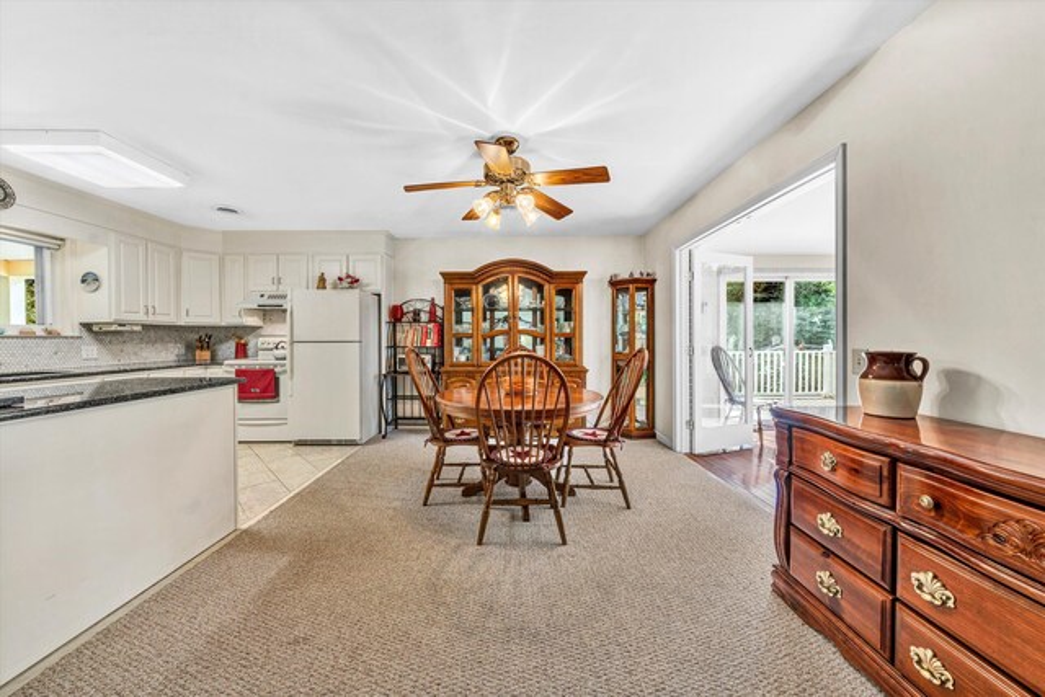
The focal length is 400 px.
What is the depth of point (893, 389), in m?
1.35
